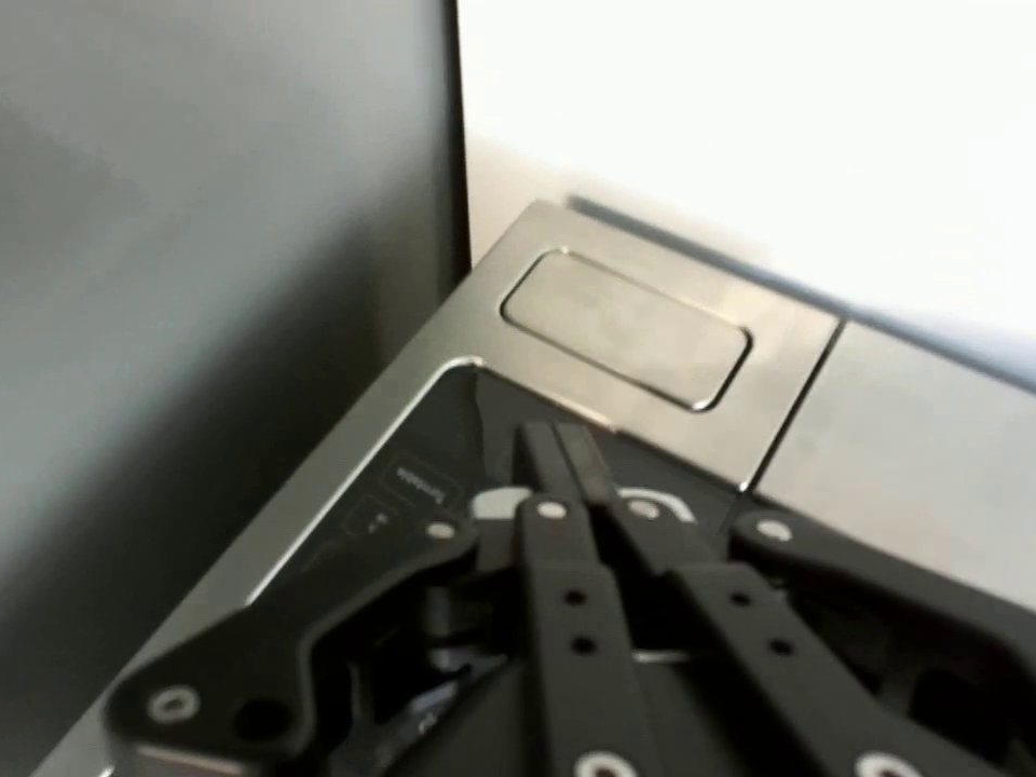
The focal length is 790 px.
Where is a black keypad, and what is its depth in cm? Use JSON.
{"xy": [413, 484], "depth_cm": 20.1}
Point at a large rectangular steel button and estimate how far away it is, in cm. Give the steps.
Position in the image: (627, 329)
Edge pixels: (523, 280), (731, 377)
Apparent size = √((731 - 523)² + (377 - 280)²) = 230 px
Actual size ≈ 6.3 cm
Distance from the camera = focal length · actual size / apparent size = 790 · 6.3 / 230 = 21.6 cm
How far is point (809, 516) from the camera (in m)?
0.19
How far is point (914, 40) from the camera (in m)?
0.17
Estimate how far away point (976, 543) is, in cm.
18.0
